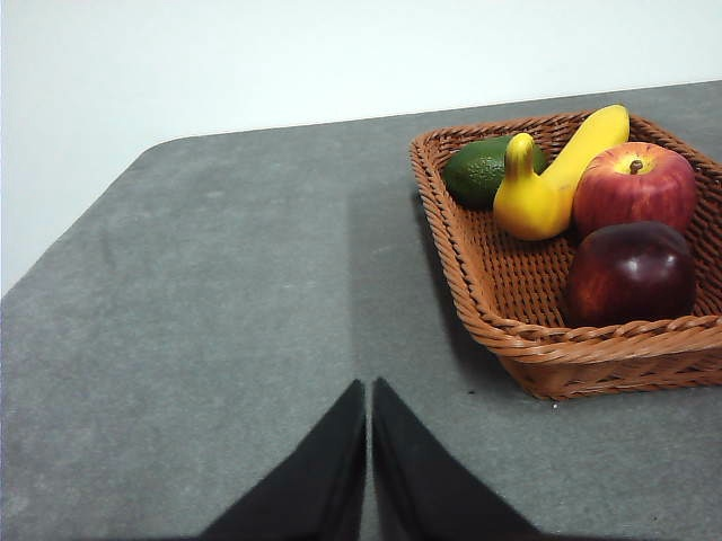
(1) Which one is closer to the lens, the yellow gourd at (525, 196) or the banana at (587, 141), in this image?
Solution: The yellow gourd
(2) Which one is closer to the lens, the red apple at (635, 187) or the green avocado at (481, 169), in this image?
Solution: The red apple
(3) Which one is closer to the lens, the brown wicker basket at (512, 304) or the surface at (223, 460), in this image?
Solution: The surface at (223, 460)
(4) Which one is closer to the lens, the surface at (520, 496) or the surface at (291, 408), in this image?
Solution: The surface at (520, 496)
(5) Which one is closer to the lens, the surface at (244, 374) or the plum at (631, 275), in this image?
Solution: The plum at (631, 275)
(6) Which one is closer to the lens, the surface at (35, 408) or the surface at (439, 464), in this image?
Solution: The surface at (439, 464)
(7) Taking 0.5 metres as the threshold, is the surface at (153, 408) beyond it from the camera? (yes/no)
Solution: No
